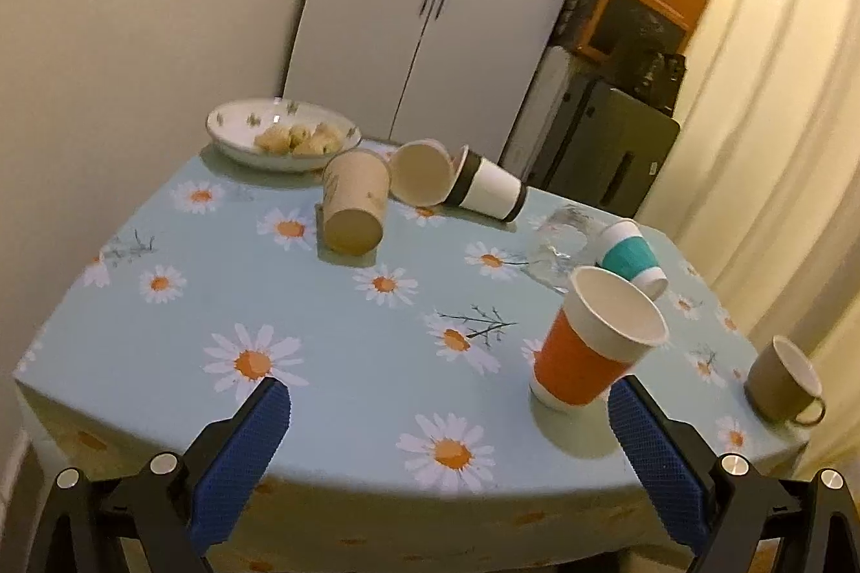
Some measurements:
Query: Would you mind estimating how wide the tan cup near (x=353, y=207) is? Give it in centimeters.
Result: Just about 5.5 centimeters.
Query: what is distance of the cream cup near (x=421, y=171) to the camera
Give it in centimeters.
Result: It's 43.6 centimeters away.
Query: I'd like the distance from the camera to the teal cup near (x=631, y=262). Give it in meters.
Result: About 0.426 meters.
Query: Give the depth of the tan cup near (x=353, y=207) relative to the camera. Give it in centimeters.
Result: The depth is 31.2 centimeters.
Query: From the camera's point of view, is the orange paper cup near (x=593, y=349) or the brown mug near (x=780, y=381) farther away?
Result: The brown mug.
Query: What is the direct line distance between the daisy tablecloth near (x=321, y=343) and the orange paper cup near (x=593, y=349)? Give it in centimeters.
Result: Estimated: 17.7 centimeters.
